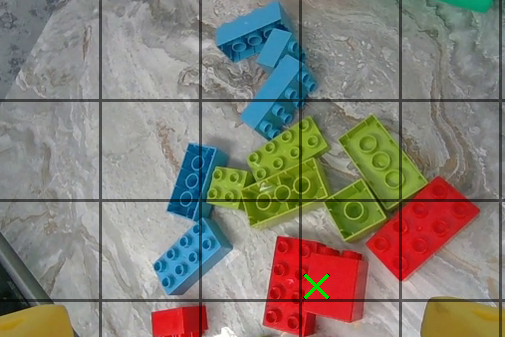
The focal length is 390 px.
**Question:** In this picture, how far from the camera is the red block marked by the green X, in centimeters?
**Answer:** 25.0 cm.

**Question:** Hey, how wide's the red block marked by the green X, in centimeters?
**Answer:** 3.6 cm.

